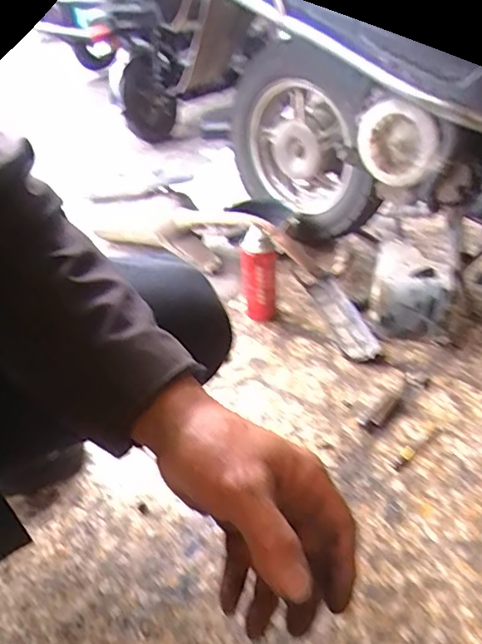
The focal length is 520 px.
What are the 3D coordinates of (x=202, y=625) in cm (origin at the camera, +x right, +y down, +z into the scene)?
(-3.8, 30.0, 51.1)

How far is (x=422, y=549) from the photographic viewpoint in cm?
56.4

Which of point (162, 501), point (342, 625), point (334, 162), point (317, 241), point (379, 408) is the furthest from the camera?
point (317, 241)

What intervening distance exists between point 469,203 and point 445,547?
52.0cm

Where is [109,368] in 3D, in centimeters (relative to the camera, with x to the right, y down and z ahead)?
(-7.9, 2.7, 30.7)

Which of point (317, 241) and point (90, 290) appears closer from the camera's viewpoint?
point (90, 290)

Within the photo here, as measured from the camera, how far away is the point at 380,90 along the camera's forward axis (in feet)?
2.63

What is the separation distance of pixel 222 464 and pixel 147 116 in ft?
8.04

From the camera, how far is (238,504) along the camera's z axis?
25.1 centimetres

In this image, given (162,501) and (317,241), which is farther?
(317,241)

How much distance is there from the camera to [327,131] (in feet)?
3.30

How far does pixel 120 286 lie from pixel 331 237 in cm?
83.4

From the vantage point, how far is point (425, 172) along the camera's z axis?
0.75 metres

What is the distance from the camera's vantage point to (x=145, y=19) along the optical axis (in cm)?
248.0

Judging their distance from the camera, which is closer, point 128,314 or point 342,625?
point 128,314

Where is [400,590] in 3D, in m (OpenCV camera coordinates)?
(0.164, 0.274, 0.528)

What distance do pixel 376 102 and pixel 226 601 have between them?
760mm

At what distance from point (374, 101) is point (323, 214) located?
12.42 inches

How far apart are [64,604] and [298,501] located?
1.246 ft

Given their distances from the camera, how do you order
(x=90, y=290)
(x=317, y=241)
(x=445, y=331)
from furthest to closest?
(x=317, y=241) → (x=445, y=331) → (x=90, y=290)

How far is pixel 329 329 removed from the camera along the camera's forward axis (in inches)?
35.37

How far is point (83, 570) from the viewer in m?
0.56

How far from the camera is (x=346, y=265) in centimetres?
101.1
